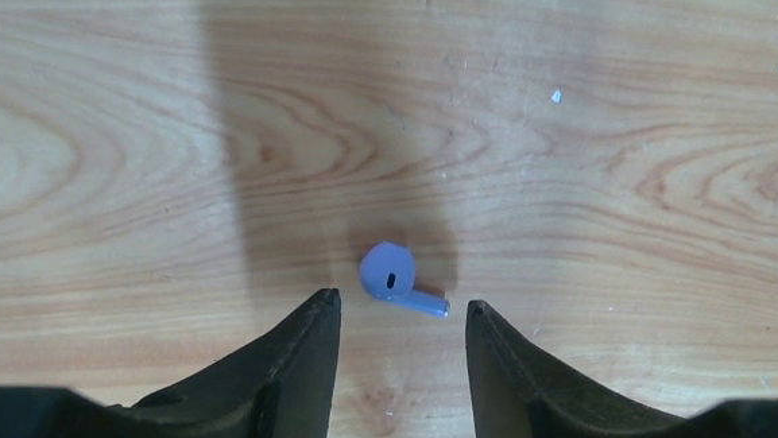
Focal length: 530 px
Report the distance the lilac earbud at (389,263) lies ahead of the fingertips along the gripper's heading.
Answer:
It's 6 millimeters.
